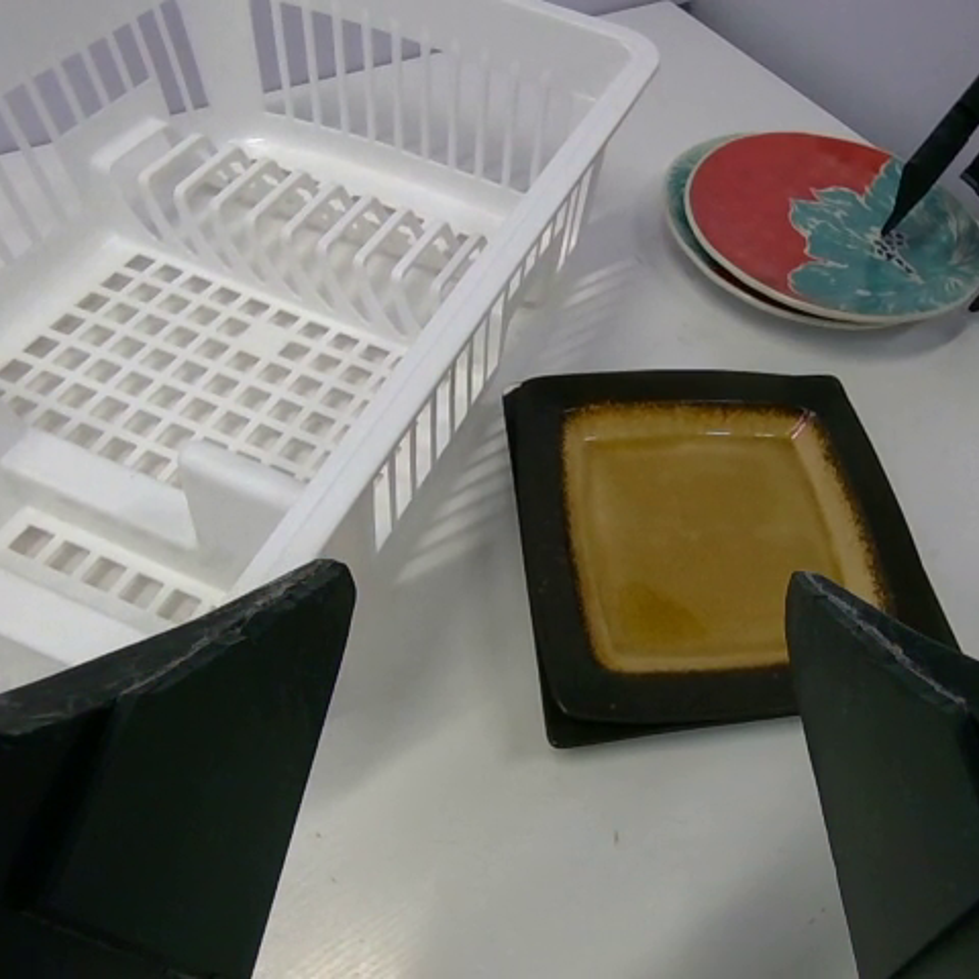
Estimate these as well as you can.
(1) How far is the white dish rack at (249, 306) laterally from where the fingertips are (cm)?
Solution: About 20.2 cm left.
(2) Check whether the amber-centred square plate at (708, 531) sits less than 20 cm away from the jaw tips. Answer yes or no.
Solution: no
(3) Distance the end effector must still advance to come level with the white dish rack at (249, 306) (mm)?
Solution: Around 304 mm forward.
